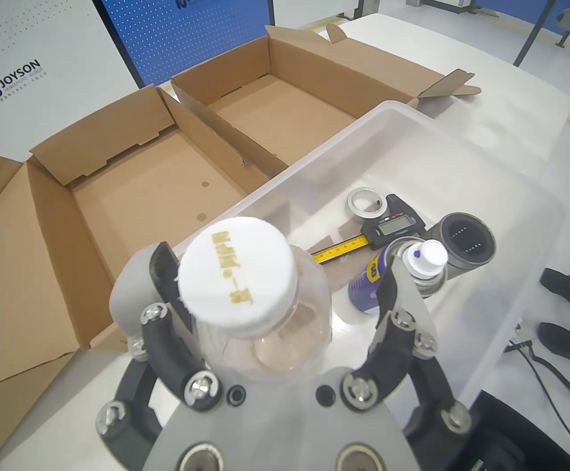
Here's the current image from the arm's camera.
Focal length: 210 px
Input: Is the distance from the camera to point (501, 154) greater than the distance to point (56, 265)? (Y/N)
Output: Y
Input: Depth-wise, point (103, 169) or point (63, 217): which comes first? Reply in plain English.
Output: Should be point (63, 217).
Input: How far does point (215, 190) lie from the point of view of this shot? In millimeters, please. Reply in plain English.
Output: About 302 mm.
